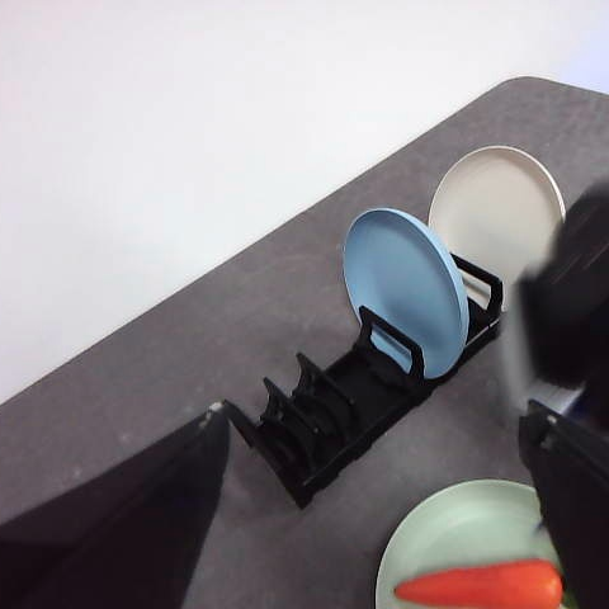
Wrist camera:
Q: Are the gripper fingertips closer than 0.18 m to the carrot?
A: No
